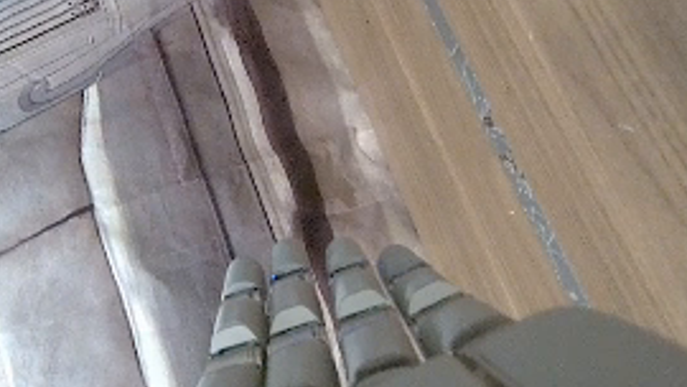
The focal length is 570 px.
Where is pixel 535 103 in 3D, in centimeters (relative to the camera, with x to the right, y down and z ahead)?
(9.2, -3.9, 31.3)

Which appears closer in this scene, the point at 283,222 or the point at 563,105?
the point at 563,105

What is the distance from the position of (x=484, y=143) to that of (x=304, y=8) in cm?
38.7

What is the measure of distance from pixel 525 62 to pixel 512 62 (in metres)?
0.012

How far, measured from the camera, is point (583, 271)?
1.048ft

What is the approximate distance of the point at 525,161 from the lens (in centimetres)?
34.2

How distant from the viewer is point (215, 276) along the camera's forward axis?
1.827 ft

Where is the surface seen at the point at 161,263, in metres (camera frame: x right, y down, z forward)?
(-0.186, 0.065, 0.549)

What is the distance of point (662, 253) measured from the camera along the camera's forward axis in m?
0.255

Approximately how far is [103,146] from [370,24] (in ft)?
0.967

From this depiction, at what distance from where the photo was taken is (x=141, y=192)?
0.569 m

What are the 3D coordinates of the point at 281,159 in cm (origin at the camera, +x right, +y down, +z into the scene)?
(-7.1, -3.3, 62.1)

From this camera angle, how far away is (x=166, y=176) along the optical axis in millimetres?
580

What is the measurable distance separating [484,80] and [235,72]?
13.79 inches

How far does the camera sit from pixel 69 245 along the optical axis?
21.62 inches

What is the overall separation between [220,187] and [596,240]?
386 millimetres

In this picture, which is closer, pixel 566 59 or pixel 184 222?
pixel 566 59

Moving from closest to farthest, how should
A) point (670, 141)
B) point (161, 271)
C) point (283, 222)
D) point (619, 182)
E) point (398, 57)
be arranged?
point (670, 141) < point (619, 182) < point (398, 57) < point (161, 271) < point (283, 222)

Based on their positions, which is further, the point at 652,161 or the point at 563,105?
the point at 563,105

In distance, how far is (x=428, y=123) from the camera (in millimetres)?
476

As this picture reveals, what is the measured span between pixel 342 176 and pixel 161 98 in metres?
0.213

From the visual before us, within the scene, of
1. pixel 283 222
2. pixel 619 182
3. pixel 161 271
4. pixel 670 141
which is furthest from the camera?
pixel 283 222

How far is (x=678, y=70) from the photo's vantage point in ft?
0.716
